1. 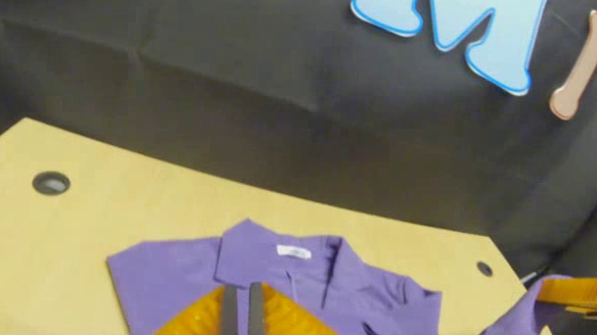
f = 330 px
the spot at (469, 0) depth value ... 17.0 in.
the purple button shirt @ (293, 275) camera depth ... 17.9 in.
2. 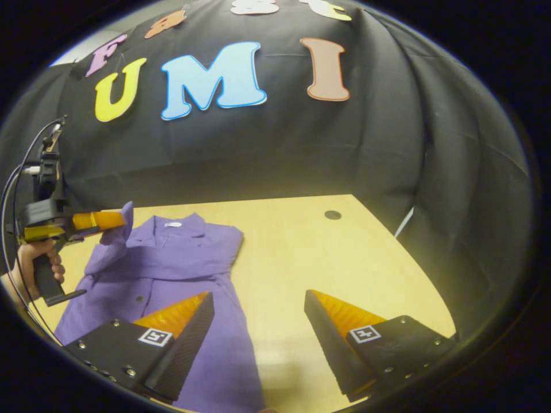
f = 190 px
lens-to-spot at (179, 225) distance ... 19.1 in.
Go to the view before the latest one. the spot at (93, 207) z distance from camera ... 15.4 in.
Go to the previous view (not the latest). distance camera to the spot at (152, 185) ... 19.5 in.
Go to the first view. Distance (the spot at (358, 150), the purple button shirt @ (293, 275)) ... 10.9 in.
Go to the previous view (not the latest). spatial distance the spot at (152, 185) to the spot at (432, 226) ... 25.0 in.
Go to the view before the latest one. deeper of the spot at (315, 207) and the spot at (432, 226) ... The spot at (432, 226).
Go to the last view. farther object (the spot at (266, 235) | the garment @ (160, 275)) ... The spot at (266, 235).
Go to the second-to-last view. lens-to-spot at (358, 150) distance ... 23.4 in.
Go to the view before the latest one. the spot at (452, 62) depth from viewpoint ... 19.6 in.
